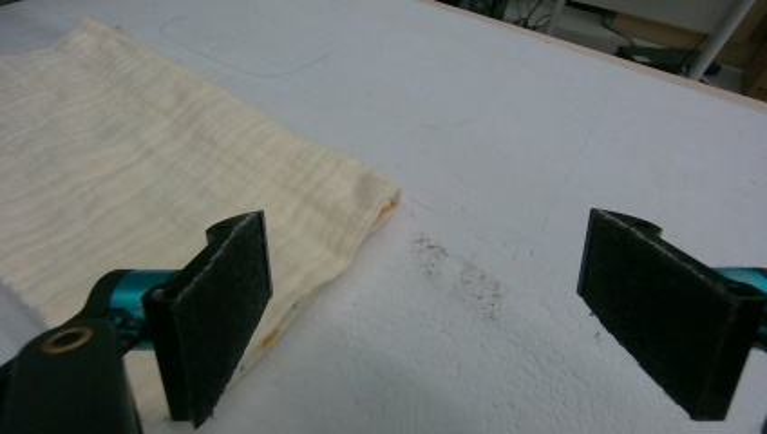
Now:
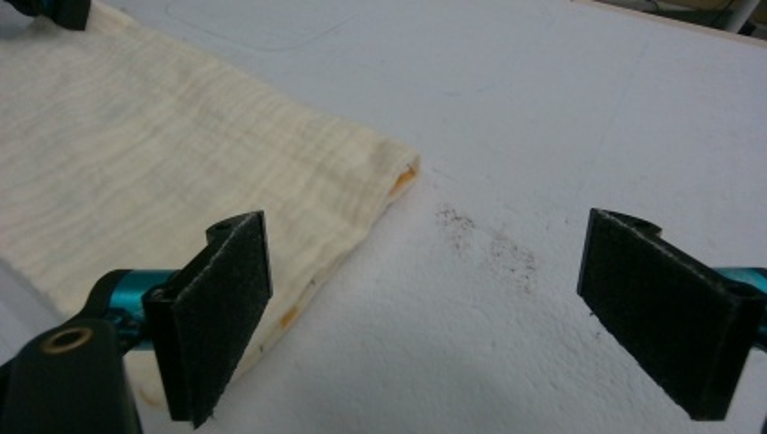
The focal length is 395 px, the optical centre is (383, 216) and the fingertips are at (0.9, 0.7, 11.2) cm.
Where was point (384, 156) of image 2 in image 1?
[367, 190]
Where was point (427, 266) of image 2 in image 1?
[401, 292]
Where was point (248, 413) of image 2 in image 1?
[228, 427]
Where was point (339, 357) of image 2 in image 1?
[315, 376]
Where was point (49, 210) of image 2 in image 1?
[40, 227]
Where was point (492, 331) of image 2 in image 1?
[458, 354]
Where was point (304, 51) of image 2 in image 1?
[296, 80]
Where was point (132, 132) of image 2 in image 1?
[126, 153]
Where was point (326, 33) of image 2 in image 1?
[317, 63]
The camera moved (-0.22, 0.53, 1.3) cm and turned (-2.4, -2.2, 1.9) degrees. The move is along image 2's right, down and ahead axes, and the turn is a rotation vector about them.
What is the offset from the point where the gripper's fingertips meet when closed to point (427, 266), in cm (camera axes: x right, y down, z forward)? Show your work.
Match in image 1: (401, 292)
Lens distortion: small
With the camera's turn undone = (401, 292) rotated by (2.4, 2.2, -1.9) degrees = (418, 274)
Shift in x = 418 − 427 = -9 px, too small to triangulate
Estimated depth ≈ 15.8 cm
Right of the camera = (x − centre x) × depth ÷ focal length = (427 − 383) × 15.8 ÷ 395 = 1.8 cm
Down from the camera = (y − centre y) × depth ÷ focal length = (266 − 216) × 15.8 ÷ 395 = 2.0 cm
Offset = (right, down, depth) − fingertips = (1.8, 2.0, 15.8) − (0.9, 0.7, 11.2) = (0.9, 1.3, 4.6) cm
Would closing now pinch that exact spot? no
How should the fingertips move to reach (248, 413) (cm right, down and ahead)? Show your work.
Match in image 1: (228, 427)
Lens distortion: small
With the camera's turn undone = (228, 427) rotated by (2.4, 2.2, -1.9) degrees = (255, 408)
Shift in x = 255 − 248 = 7 px, too small to triangulate
Estimated depth ≈ 12.1 cm
Right of the camera = (x − centre x) × depth ÷ focal length = (248 − 383) × 12.1 ÷ 395 = -4.1 cm
Down from the camera = (y − centre y) × depth ÷ focal length = (413 − 216) × 12.1 ÷ 395 = 6.0 cm
Offset = (right, down, depth) − fingertips = (-4.1, 6.0, 12.1) − (0.9, 0.7, 11.2) = (-5.0, 5.3, 0.9) cm
Would closing now pinch that exact spot? no
